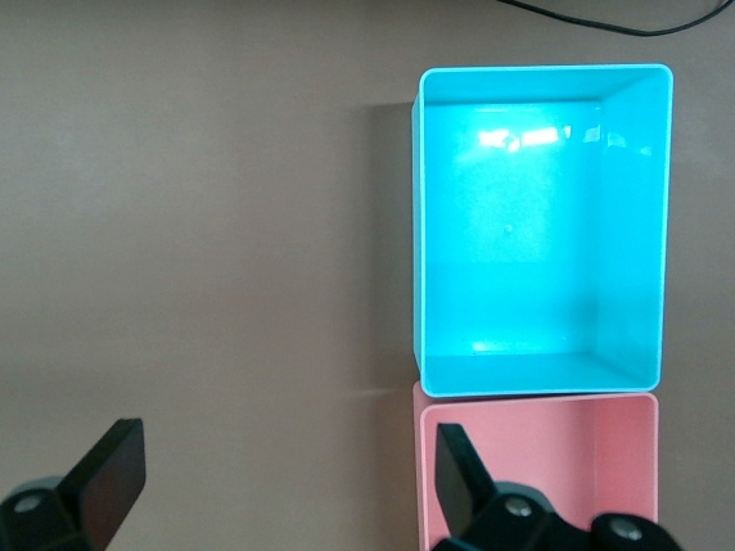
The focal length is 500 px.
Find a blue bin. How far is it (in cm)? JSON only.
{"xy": [542, 161], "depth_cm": 57.4}
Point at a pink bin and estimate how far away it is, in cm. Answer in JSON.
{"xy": [585, 450], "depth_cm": 60.0}
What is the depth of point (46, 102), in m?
0.57
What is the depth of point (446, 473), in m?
0.13
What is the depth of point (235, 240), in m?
0.59
